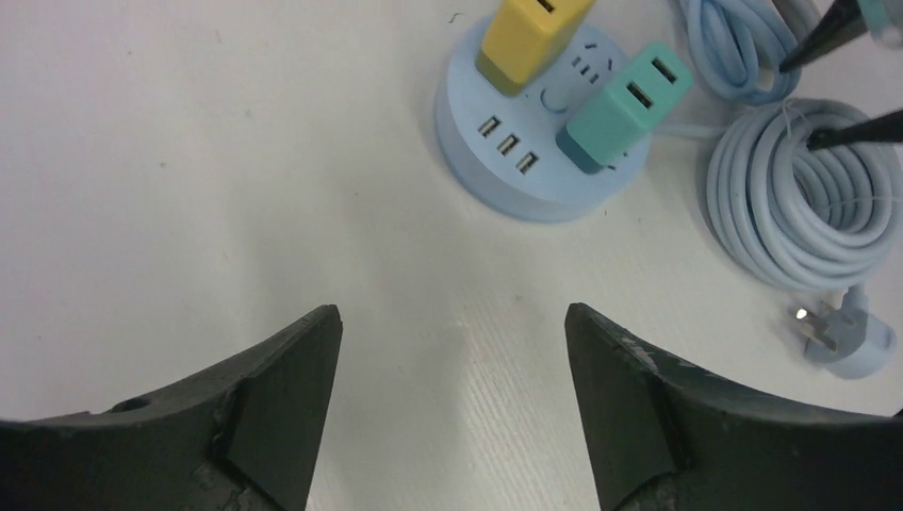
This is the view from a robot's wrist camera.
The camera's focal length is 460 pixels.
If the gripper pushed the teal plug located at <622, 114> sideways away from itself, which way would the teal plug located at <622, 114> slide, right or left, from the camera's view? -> right
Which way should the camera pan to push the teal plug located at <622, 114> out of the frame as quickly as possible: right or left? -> left
